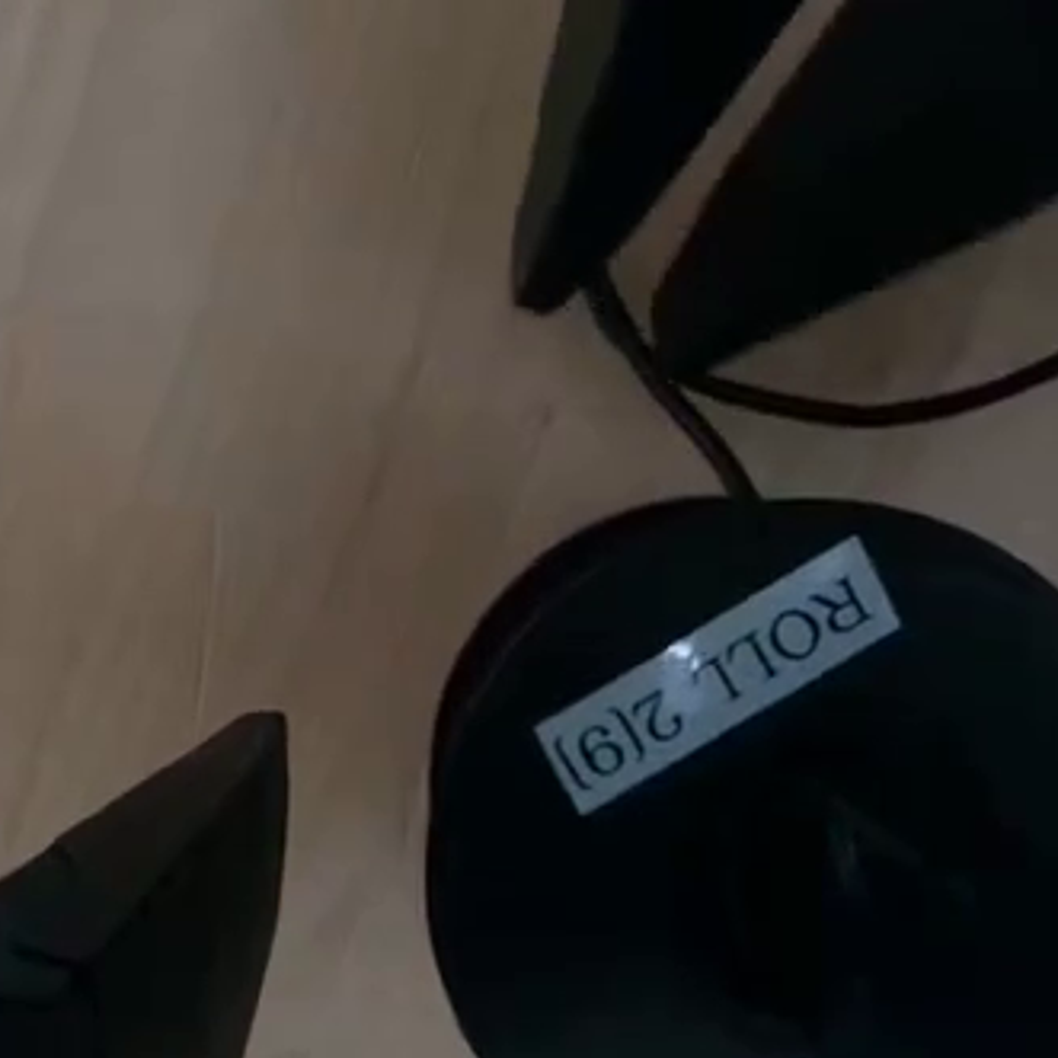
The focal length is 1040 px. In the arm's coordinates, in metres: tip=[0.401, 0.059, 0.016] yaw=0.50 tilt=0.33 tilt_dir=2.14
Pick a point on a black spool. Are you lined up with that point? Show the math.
Black spool: at (797, 813)
Spot straight below the gripper: (515, 766)
Gap right in the image ≈ 0.023 m
Gap up in the image ≈ -0.001 m
Image right, in the arm's axes = (cos(yaw), sin(yaw)) = (cos(0.50), sin(0.50)) = (0.878, 0.479)
Image up, in the arm's axes = (-sin(yaw), cos(yaw)) = (-0.479, 0.878)
Move = gap right × image right + gap up × image up = 0.023 × (0.878, 0.479) + (-0.001) × (-0.479, 0.878) = (0.021, 0.010) m
Goal = tip + move = (0.401, 0.059) + (0.021, 0.010) = (0.422, 0.069) m
Length of the move = √(0.021² + 0.010²) = 0.023 m
Lined up (within 0.02 m)? 0.023 ≥ 0.02, so no
